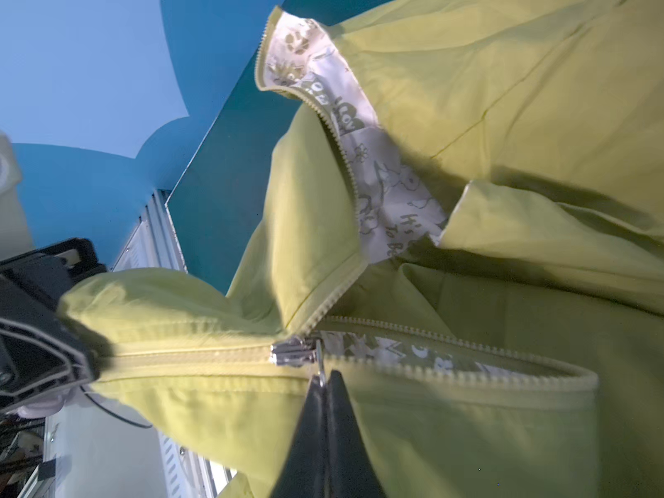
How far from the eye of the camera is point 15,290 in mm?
135

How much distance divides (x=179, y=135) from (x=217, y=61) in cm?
15.2

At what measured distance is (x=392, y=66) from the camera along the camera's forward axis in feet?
0.67

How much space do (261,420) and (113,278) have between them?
10.3cm

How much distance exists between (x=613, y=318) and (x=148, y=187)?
68.0 centimetres

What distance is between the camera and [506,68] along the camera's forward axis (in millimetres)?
157

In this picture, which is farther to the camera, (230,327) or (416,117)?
(416,117)

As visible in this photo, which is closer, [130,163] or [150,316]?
[150,316]

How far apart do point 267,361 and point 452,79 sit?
190mm

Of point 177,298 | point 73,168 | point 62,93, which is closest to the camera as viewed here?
point 177,298

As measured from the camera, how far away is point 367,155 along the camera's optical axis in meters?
0.22

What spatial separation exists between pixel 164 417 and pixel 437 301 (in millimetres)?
158

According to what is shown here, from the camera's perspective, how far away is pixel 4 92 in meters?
0.37

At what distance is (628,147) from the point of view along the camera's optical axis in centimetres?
13.9

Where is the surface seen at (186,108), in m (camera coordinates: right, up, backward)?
(-0.276, 0.250, -0.502)

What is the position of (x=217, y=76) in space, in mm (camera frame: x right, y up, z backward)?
(-209, 295, -483)

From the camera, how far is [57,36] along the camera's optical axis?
14.29 inches

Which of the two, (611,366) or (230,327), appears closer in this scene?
(230,327)

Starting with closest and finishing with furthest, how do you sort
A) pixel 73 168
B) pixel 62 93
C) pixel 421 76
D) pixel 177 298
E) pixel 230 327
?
pixel 230 327
pixel 177 298
pixel 421 76
pixel 62 93
pixel 73 168

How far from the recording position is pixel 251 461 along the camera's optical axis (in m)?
0.11

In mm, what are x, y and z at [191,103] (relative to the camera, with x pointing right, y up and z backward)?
(-263, 256, -498)

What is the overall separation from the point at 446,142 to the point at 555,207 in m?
0.08

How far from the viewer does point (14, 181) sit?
5.13 inches
